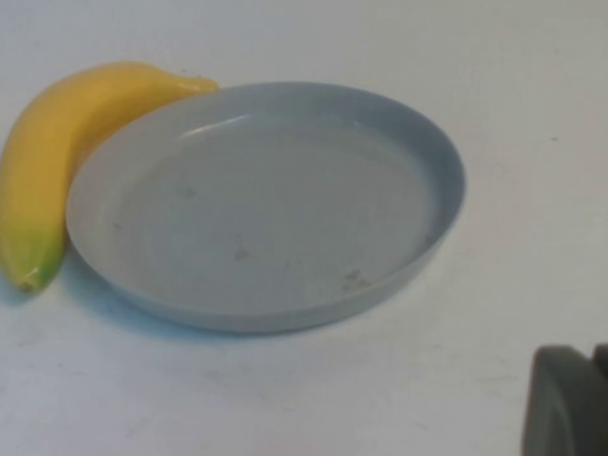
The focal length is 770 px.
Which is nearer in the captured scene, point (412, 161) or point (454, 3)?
point (412, 161)

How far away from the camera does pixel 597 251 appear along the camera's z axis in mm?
343

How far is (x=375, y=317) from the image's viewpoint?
314 millimetres

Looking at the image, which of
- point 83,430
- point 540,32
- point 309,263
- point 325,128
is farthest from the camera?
point 540,32

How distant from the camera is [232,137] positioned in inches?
16.58

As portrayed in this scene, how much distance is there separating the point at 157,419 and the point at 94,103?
0.193 metres

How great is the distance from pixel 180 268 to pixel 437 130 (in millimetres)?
144

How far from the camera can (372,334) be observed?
1.006 feet

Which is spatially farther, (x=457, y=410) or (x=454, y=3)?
(x=454, y=3)

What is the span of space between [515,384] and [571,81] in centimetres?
24.2

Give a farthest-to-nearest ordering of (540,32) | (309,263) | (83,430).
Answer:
(540,32)
(309,263)
(83,430)

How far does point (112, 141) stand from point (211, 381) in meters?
0.163

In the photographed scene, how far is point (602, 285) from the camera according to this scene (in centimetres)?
32.5

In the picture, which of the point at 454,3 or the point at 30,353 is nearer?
the point at 30,353

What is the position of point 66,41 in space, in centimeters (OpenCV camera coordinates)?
(-16.1, -12.6, 52.8)

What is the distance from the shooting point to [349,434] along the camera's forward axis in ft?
0.883

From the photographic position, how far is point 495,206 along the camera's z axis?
37.0 cm

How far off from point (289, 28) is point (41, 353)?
309 mm

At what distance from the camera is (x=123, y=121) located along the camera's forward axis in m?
0.419

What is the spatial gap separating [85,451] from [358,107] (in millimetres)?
236

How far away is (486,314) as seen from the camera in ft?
1.028

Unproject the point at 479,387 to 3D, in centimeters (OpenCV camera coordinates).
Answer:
(6.4, 5.8, 28.4)

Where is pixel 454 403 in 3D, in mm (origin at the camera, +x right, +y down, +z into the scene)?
(54, 63, 279)
